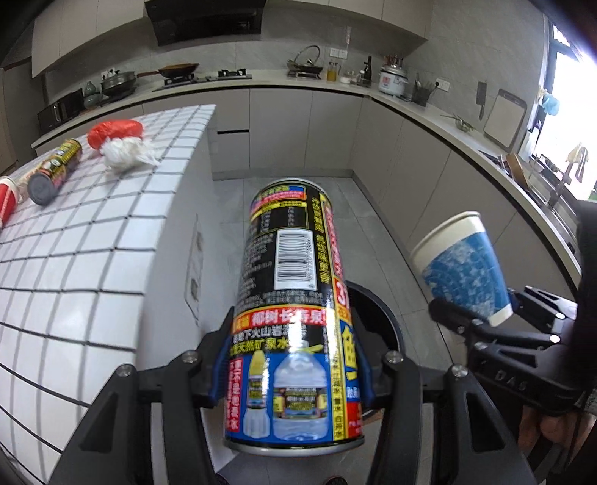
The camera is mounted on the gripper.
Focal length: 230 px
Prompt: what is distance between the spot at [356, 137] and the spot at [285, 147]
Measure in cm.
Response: 57.6 centimeters

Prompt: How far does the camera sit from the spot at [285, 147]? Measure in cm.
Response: 165.1 centimeters

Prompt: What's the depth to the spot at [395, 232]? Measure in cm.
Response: 141.6 centimeters

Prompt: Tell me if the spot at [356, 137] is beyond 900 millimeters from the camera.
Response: yes

